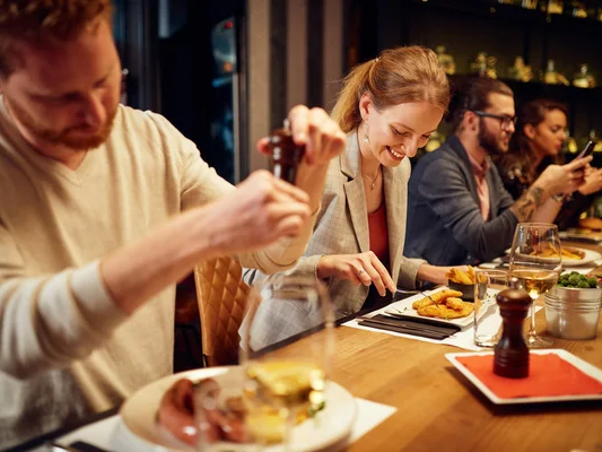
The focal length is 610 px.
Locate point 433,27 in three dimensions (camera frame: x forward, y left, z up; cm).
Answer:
(443, -96, 144)

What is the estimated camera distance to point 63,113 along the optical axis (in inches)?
38.7

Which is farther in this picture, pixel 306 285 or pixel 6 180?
pixel 6 180

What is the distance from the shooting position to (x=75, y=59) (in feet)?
3.05

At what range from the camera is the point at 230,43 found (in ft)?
13.3

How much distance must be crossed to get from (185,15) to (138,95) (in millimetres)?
727

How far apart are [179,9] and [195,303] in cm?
250

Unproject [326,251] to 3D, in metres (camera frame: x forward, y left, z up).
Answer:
(1.95, -0.08, -0.08)

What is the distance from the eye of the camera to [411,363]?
1.23 m

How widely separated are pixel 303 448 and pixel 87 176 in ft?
2.34

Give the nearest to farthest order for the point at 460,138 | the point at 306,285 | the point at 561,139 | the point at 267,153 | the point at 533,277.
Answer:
1. the point at 306,285
2. the point at 267,153
3. the point at 533,277
4. the point at 460,138
5. the point at 561,139

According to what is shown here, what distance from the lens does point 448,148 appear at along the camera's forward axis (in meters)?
3.08

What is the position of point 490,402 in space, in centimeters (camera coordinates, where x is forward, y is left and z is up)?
(104, -32, -30)

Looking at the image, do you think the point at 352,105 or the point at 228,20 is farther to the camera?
the point at 228,20

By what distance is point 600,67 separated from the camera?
5617 mm

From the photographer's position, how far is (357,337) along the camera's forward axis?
1393 mm

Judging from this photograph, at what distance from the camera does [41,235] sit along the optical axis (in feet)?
3.66

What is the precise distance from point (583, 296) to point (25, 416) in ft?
4.00

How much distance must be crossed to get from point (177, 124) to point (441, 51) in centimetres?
200

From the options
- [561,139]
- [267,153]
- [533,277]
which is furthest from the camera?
[561,139]

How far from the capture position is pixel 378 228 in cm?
213

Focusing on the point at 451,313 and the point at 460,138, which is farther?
the point at 460,138

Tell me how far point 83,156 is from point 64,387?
45 centimetres
